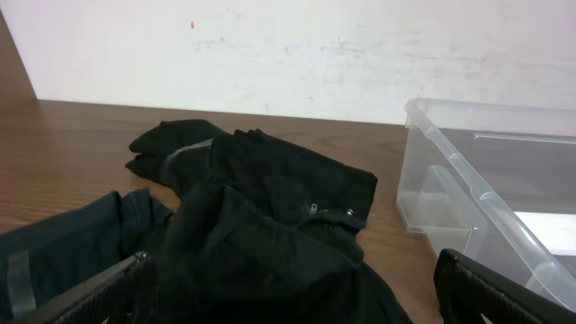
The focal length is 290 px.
farther item, the spot at x=561, y=137 vs the spot at x=208, y=207 ... The spot at x=561, y=137
the spot at x=19, y=156 compared to the spot at x=432, y=296, nearer ... The spot at x=432, y=296
range to the spot at x=56, y=226 ... 26.7 cm
the spot at x=203, y=217 depth value ... 25.3 cm
the spot at x=459, y=121 range from camera ... 34.5 cm
spatial distance the spot at x=203, y=217 to the spot at x=561, y=137 ... 42.5 cm
